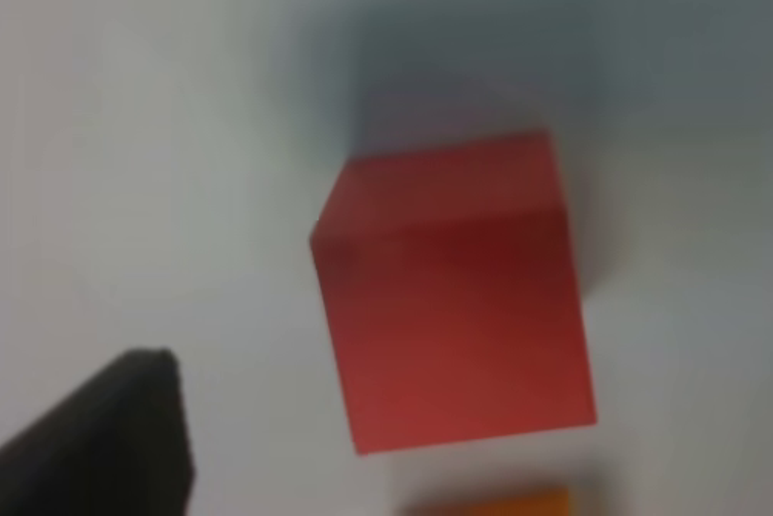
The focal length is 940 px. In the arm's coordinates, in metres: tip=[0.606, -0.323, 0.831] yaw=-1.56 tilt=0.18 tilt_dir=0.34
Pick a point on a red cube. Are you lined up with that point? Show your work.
Red cube: pixel (453, 293)
Where the gripper would land: (489, 292)
Gap right in the picture ≈ -0.006 m
Gap up in the picture ≈ -0.001 m
Picture right, in the arm's axes = (cos(yaw), sin(yaw)) = (cos(-1.56), sin(-1.56)) = (0.011, -1.000)
Picture up, in the arm's axes = (-sin(yaw), cos(yaw)) = (1.000, 0.011)
Move = gap right · picture right + gap up · picture up = -0.006 · (0.011, -1.000) + (-0.001) · (1.000, 0.011) = (-0.001, 0.006) m
Goal = tip + move = (0.606, -0.323) + (-0.001, 0.006) = (0.605, -0.317) m
Length of the move = √((-0.001)² + 0.006²) = 0.006 m
Lined up (within 0.02 m)? 0.006 < 0.02, so yes
